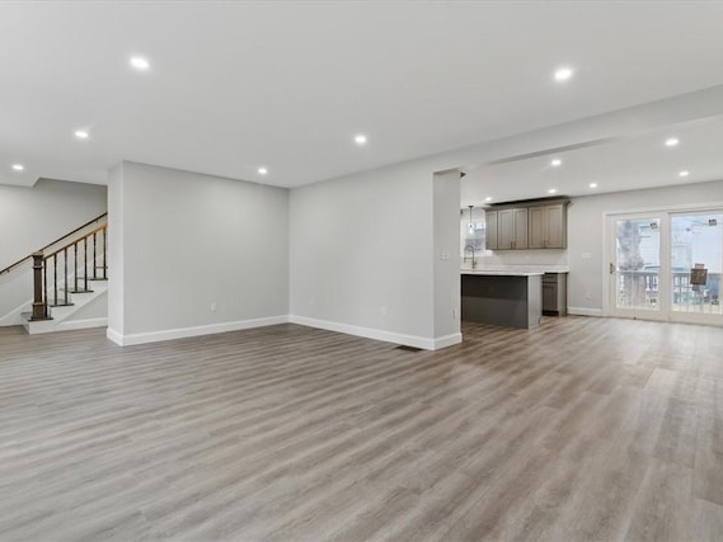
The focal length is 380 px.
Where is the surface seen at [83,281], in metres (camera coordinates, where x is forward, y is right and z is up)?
(7.55, -5.27, -0.19)

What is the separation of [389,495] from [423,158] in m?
4.20

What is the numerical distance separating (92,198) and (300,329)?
17.3ft

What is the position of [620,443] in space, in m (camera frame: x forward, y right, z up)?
(2.41, 1.68, -1.12)

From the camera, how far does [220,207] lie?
647 cm

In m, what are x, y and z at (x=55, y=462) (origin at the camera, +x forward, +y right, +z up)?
(2.34, -1.79, -1.13)

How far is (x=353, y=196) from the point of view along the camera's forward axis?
20.1ft

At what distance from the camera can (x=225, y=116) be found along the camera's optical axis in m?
3.84

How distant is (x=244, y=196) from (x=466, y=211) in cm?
566

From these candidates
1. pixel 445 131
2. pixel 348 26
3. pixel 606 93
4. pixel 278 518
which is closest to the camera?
pixel 278 518

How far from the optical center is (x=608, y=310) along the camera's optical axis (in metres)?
7.75

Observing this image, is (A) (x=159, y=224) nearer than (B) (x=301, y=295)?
Yes

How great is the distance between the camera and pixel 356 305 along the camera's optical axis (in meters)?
6.12

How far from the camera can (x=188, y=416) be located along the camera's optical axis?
298cm

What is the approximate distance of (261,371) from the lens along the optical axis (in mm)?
4155

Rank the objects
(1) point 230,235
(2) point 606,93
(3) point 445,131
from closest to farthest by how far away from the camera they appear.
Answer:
(2) point 606,93 < (3) point 445,131 < (1) point 230,235

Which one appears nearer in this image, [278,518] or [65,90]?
[278,518]

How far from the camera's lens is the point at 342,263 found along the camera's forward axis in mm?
6365

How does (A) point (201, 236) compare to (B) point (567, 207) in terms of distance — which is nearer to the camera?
(A) point (201, 236)

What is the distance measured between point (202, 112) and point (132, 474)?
308cm

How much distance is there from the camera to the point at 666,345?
16.6ft

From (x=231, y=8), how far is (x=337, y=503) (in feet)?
8.90

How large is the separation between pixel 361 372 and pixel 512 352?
2071 millimetres
